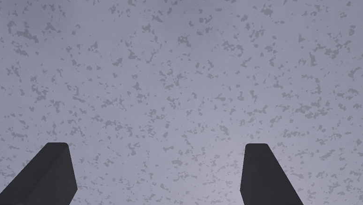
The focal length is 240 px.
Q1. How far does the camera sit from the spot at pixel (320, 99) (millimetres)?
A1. 166 millimetres

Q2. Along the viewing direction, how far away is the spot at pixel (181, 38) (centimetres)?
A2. 15.3 centimetres

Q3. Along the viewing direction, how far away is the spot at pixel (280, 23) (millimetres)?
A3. 149 millimetres

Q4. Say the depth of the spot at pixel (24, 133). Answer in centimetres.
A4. 17.8 centimetres

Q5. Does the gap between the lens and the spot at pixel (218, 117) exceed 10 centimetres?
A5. Yes

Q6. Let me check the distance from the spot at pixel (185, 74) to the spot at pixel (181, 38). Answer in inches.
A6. 0.9 inches

